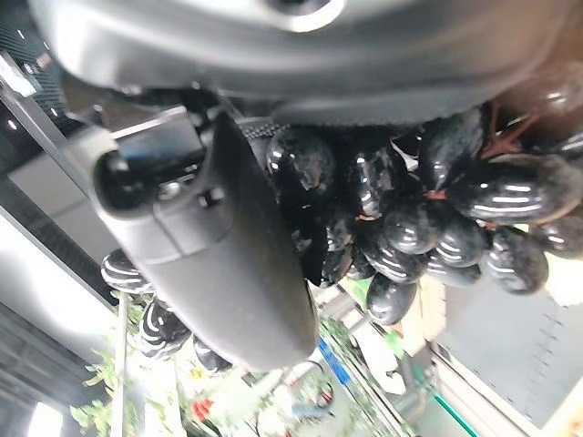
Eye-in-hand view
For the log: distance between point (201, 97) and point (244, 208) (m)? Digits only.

0.026

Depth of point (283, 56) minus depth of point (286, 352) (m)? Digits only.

-0.044

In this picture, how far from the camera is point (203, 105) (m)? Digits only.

0.061

